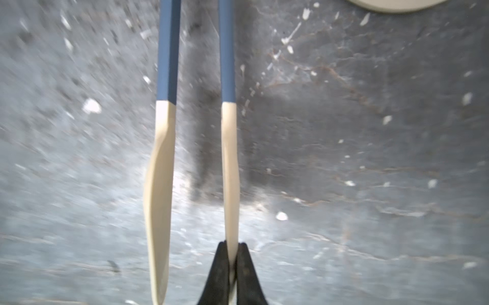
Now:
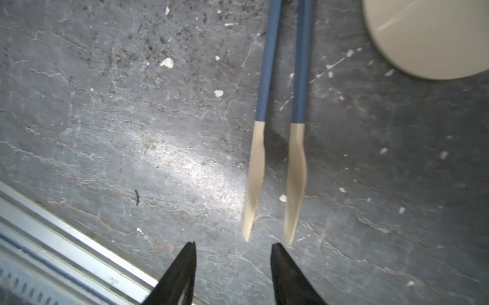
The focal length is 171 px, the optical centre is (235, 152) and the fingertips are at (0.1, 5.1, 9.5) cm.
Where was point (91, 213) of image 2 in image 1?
[72, 301]
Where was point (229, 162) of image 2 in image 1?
[204, 195]
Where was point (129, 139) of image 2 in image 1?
[82, 207]
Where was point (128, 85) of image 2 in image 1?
[57, 147]
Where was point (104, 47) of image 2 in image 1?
[12, 113]
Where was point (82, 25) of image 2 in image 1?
out of view
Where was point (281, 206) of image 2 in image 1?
[282, 225]
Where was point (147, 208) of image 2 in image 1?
[130, 275]
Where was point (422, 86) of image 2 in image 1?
[412, 22]
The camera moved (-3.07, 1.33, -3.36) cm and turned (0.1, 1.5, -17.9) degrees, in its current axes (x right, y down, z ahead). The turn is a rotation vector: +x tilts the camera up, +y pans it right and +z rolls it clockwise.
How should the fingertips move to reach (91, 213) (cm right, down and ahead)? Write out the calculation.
In image 1: (72, 301)
Lens distortion: small
Corrected for the turn = (72, 301) rotated by (-0.1, -1.5, 17.9) degrees = (23, 246)
Parallax in x = 23 - 91 = -68 px
Pixels from centre = 23 - 235 = -212 px
Depth = (focal length · move right - pixels from centre · move ahead) / parallax = (171 · (-3.07) - (-212) · (-3.36)) / (-68) = (-524.97 - 712.32) / (-68) = -1237.29 / (-68) = 18.2 cm
Right of the camera ≈ -15.3 cm
Down from the camera ≈ 6.1 cm
From the fingertips = (right, down, depth) - fingertips = (-15.3, 6.1, 18.2) - (0.1, 5.1, 9.5) = (-15.4, 1.0, 8.7) cm
Between the fingers? no
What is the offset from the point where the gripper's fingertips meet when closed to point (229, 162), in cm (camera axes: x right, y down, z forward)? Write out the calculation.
In image 1: (204, 195)
Lens distortion: small
Corrected for the turn = (204, 195) rotated by (-0.1, -1.5, 17.9) degrees = (188, 183)
Parallax in x = 188 - 229 = -41 px
Pixels from centre = 188 - 235 = -47 px
Depth = (focal length · move right - pixels from centre · move ahead) / parallax = (171 · (-3.07) - (-47) · (-3.36)) / (-41) = (-524.97 - 157.92) / (-41) = -682.89 / (-41) = 16.7 cm
Right of the camera ≈ -0.6 cm
Down from the camera ≈ 0.8 cm
From the fingertips = (right, down, depth) - fingertips = (-0.6, 0.8, 16.7) - (0.1, 5.1, 9.5) = (-0.7, -4.3, 7.2) cm
Between the fingers? no
